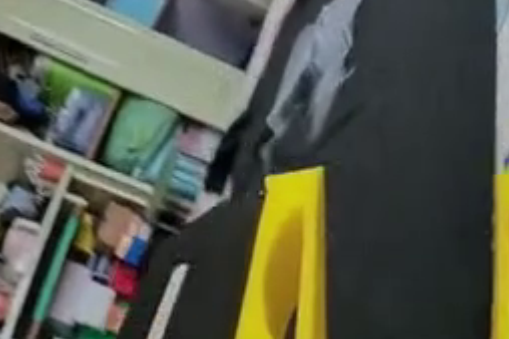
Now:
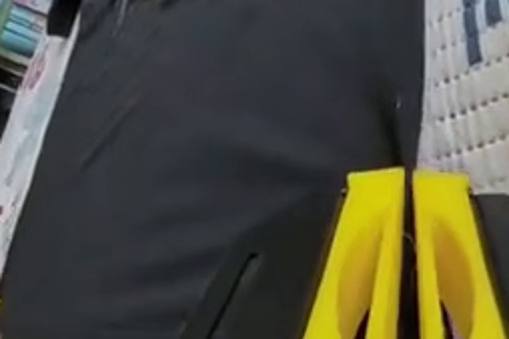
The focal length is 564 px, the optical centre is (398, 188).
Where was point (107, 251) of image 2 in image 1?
out of view
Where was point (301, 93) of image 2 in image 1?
[399, 270]
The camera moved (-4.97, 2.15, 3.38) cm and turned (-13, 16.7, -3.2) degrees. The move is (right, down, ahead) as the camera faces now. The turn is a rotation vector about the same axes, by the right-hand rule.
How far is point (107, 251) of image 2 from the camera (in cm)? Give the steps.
In image 1: out of view, so can't triangulate
Depth ≈ 42.3 cm
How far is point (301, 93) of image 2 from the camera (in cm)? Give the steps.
In image 1: (399, 270)
Lens distortion: small
Corrected for the turn = (399, 270) rotated by (13, -16.7, 3.2) degrees = (229, 136)
Parallax in x = 229 − 301 = -72 px
Pixels from centre = 229 − 398 = -169 px
Depth = (focal length × move right − pixels from centre × move ahead) ÷ parallax = (564 × (-4.97) − (-169) × 3.38) ÷ (-72) = (-2803.08 − (-571.22)) ÷ (-72) = -2231.86 ÷ (-72) = 31.0 cm
